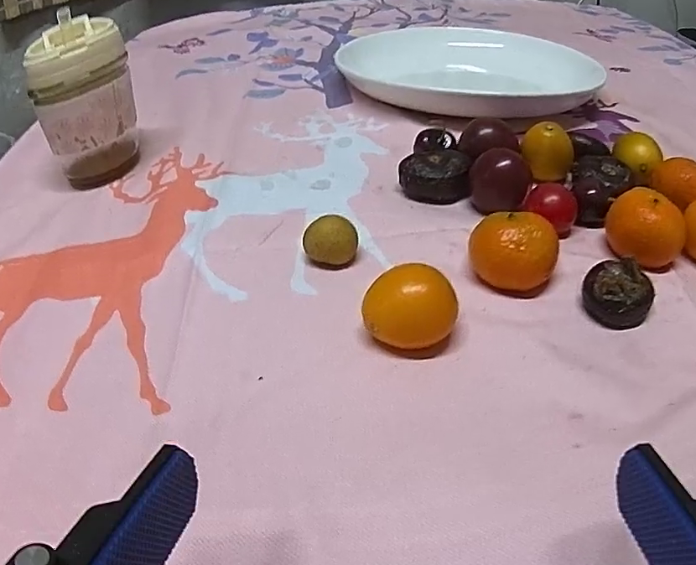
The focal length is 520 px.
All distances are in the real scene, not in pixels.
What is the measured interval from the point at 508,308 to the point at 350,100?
0.946 feet

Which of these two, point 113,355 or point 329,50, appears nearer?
point 113,355

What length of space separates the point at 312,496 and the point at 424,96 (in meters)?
0.307

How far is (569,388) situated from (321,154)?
24.7 centimetres

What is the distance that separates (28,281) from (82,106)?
132mm

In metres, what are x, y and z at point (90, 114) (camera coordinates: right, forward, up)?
(-0.189, 0.327, 0.122)

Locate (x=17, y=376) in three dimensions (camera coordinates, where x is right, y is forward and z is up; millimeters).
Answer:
(-166, 216, -44)

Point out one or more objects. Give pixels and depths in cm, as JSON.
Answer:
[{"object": "dark mangosteen", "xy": [619, 291], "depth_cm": 20.9}, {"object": "small yellowish round fruit", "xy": [329, 240], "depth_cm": 25.5}, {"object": "lidded jar", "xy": [81, 101], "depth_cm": 31.9}, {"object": "white oval dish", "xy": [471, 70], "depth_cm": 49.7}, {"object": "lone orange", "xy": [411, 309], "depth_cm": 20.2}]

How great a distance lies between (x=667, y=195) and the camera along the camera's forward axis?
26.5 centimetres

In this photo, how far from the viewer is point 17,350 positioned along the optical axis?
0.230 m

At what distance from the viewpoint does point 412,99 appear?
0.380 meters

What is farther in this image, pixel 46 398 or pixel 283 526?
pixel 46 398

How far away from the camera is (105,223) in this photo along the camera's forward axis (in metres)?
0.319

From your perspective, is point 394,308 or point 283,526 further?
point 394,308

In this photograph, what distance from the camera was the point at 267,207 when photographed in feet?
1.024

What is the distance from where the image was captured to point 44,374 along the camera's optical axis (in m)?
0.217

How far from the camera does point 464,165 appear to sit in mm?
301

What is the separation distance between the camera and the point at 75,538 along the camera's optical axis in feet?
0.238
